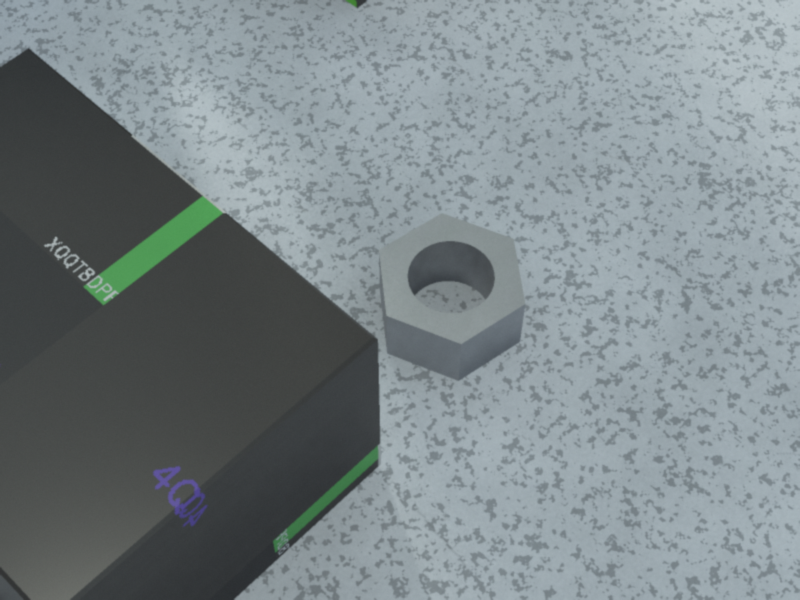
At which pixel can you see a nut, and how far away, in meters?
(454, 262), 0.338 meters

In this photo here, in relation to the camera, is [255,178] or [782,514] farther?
[255,178]

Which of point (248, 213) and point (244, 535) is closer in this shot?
point (244, 535)

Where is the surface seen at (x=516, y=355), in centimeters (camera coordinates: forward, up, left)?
(33.3, -1.3, -2.8)

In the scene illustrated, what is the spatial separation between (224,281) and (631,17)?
6.74 inches

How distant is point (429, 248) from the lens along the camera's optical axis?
0.331 meters

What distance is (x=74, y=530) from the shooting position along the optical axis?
24.9 cm

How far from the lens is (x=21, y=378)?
0.266 metres

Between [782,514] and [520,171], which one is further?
[520,171]

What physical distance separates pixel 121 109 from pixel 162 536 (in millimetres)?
158

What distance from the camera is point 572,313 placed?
34.0 cm

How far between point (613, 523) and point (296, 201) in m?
0.116

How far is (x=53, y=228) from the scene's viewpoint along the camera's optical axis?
28.5cm

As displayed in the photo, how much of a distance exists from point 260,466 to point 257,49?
158 mm

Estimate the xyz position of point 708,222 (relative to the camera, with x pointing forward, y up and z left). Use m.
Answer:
(0.355, 0.020, -0.078)

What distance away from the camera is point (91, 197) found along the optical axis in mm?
289

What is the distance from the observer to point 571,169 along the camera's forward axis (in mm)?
364

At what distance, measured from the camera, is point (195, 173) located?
36.3 centimetres
